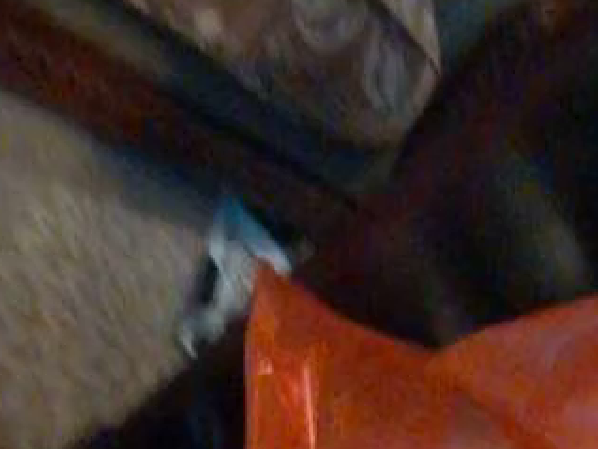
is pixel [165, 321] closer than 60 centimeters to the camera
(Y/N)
N

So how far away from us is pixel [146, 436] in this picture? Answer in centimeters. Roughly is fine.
~60 centimeters

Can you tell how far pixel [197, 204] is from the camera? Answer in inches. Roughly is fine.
~42 inches

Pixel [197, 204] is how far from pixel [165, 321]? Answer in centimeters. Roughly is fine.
~24 centimeters

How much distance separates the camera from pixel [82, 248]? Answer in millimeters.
~807 millimeters

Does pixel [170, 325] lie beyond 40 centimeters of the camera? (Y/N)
Y

